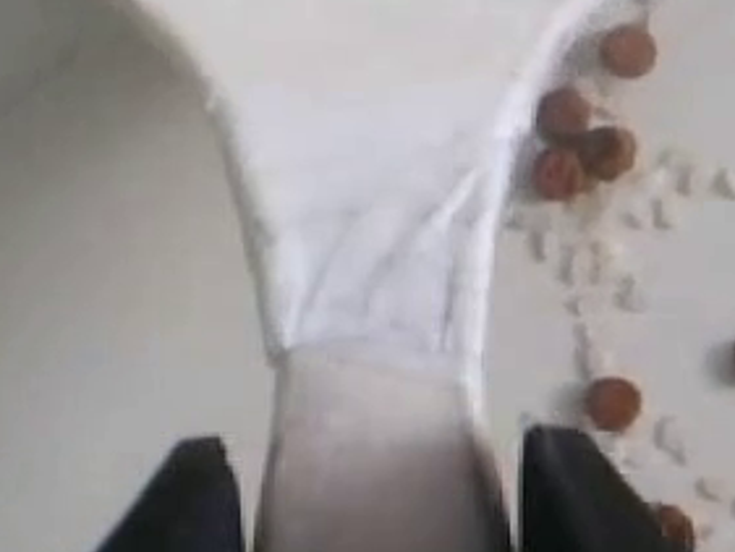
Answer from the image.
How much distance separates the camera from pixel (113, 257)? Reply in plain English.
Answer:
It's 0.194m away.
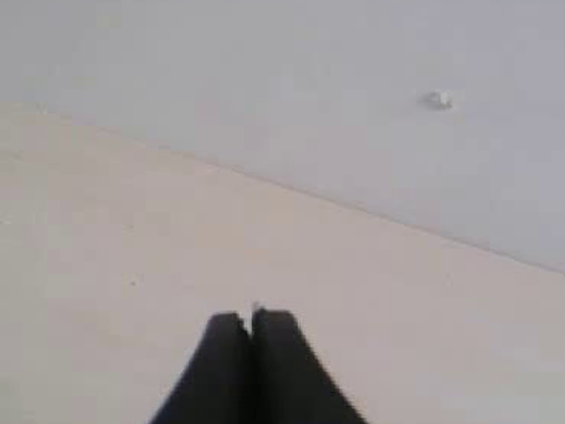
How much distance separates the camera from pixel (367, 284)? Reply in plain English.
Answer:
It's 0.610m away.
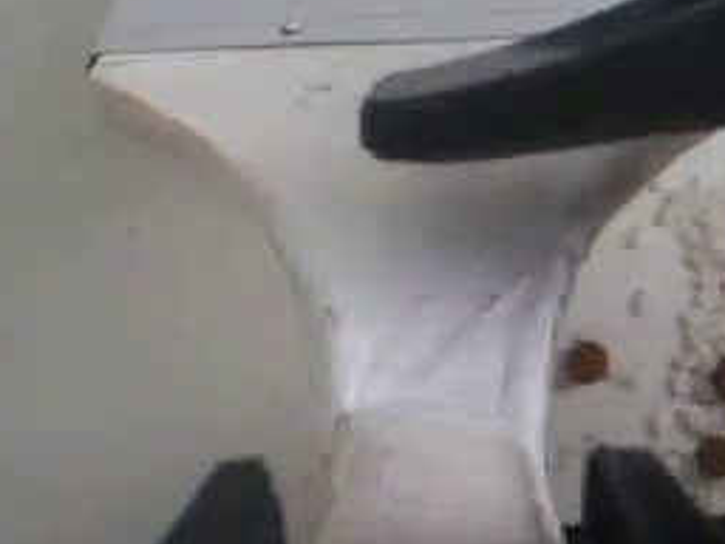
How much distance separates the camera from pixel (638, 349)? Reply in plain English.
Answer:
It's 0.254m away.
